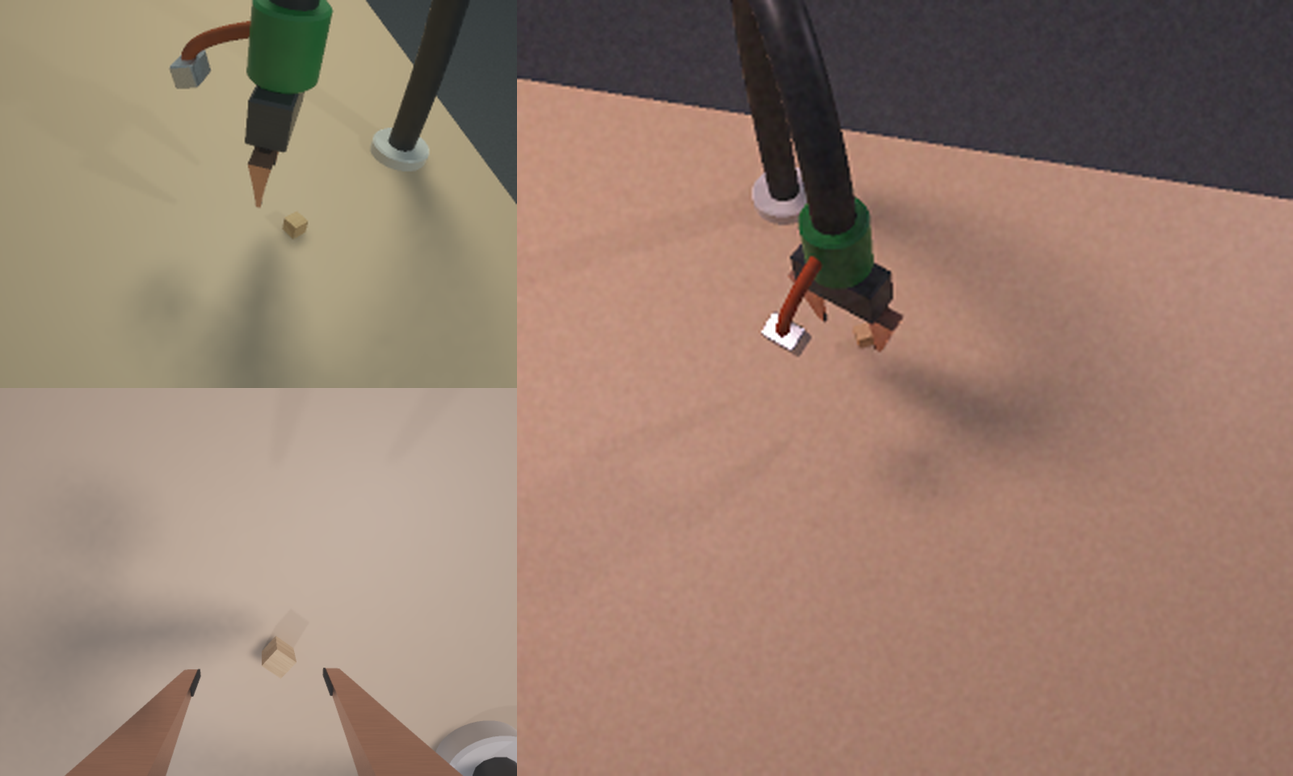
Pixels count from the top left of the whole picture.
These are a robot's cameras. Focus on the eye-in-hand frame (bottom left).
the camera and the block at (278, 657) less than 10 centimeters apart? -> No
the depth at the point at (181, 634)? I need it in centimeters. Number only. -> 21.6
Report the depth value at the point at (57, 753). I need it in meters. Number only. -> 0.266
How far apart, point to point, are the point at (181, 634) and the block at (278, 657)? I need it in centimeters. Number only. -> 9.2
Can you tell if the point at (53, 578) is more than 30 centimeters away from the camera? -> No
